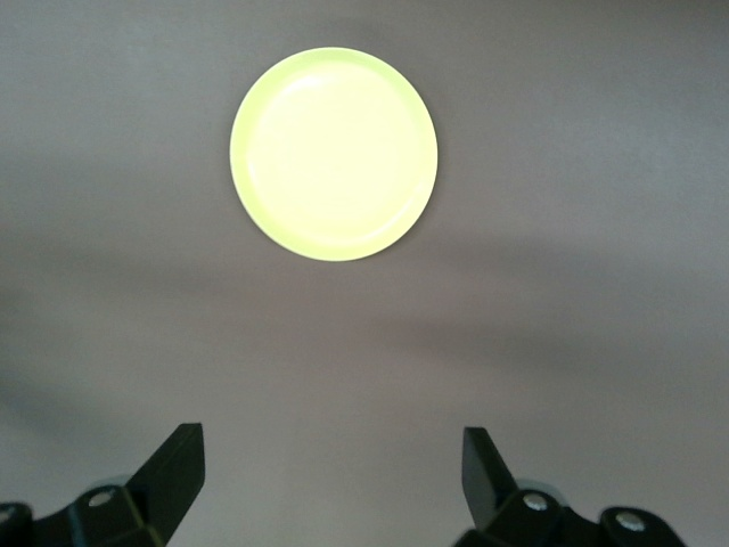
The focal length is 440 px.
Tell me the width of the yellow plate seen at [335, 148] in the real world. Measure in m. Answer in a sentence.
The breadth of the yellow plate seen at [335, 148] is about 0.185 m.

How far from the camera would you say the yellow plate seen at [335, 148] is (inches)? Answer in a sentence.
The yellow plate seen at [335, 148] is at a depth of 15.8 in.

